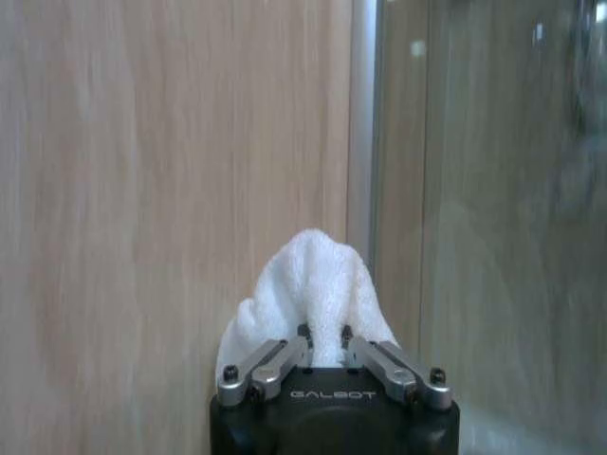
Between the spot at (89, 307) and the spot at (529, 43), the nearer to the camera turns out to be the spot at (89, 307).
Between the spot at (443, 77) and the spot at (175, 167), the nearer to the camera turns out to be the spot at (175, 167).
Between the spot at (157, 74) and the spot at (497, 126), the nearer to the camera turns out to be the spot at (157, 74).
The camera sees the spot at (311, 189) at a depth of 0.352 m.
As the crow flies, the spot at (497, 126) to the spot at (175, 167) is 0.365 m.
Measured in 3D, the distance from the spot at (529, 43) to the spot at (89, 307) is 0.462 m.
